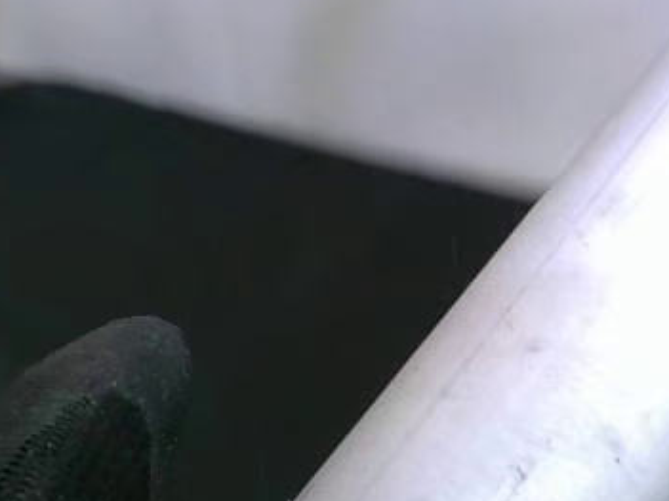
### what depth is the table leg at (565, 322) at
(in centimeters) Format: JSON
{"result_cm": 7.8}

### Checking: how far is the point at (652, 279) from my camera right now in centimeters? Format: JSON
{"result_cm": 7.9}

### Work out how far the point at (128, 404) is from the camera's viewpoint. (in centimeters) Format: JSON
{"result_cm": 8.0}

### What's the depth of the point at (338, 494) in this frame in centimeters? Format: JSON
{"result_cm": 7.8}

